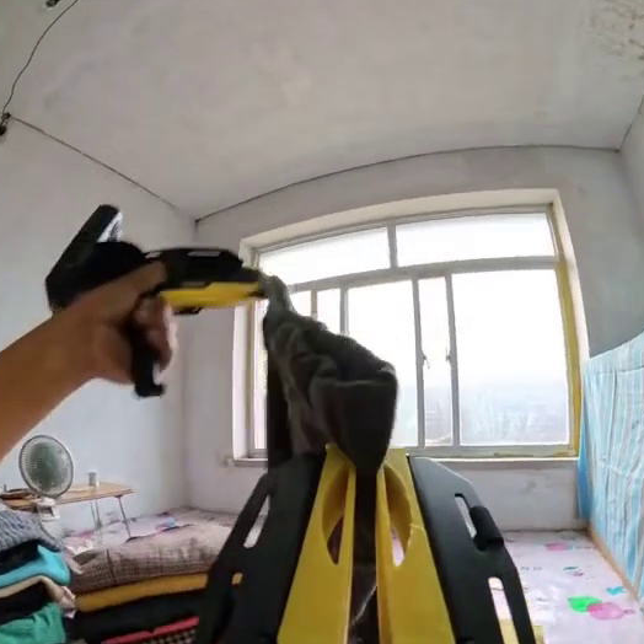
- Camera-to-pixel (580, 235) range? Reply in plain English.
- It's 226 cm away.
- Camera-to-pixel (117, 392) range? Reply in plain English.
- It's 274 cm away.
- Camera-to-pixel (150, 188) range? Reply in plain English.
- It's 338 cm away.
